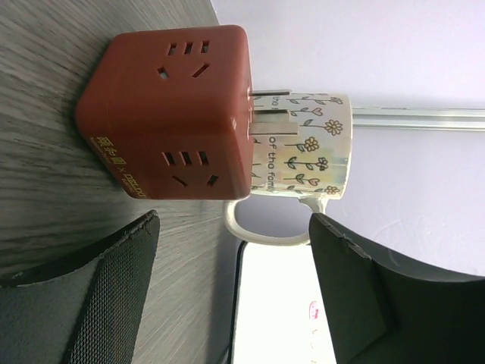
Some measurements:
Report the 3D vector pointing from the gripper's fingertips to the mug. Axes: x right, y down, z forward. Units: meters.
(0.048, -0.046, 0.067)

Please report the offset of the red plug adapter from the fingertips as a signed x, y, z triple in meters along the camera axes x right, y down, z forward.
(-0.023, -0.042, -0.051)

